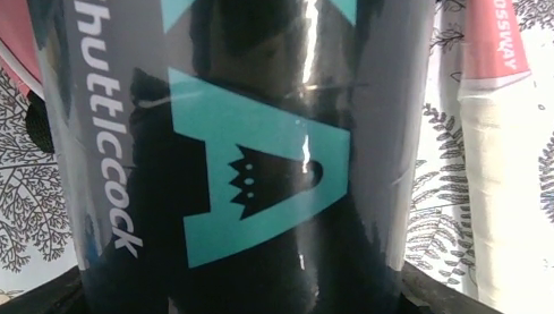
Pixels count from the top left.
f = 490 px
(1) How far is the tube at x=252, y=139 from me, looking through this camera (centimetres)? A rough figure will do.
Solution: 6
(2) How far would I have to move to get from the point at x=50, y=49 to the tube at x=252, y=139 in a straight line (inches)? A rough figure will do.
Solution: 1
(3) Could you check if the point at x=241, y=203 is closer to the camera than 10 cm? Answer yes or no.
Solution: Yes
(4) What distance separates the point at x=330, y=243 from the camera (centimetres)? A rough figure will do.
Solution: 7
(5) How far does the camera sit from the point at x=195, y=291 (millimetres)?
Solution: 70
